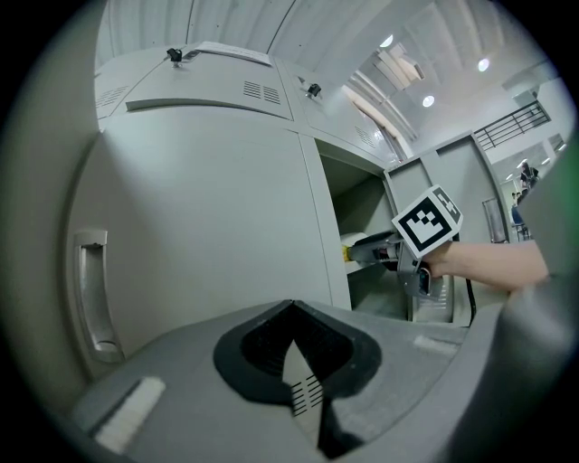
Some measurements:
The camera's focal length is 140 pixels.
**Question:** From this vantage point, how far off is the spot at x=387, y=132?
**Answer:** From the viewpoint of this photo, the spot at x=387, y=132 is 3.482 m away.

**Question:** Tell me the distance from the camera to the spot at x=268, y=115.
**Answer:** From the look of it, the spot at x=268, y=115 is 0.162 m from the camera.

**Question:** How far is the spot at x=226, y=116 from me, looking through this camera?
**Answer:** From the look of it, the spot at x=226, y=116 is 0.130 m from the camera.

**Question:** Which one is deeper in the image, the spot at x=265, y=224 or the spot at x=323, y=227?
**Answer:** Measured from the camera, the farther of the spot at x=323, y=227 and the spot at x=265, y=224 is the spot at x=323, y=227.

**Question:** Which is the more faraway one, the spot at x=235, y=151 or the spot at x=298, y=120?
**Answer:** Between the spot at x=235, y=151 and the spot at x=298, y=120, the one lying at greater depth is the spot at x=298, y=120.

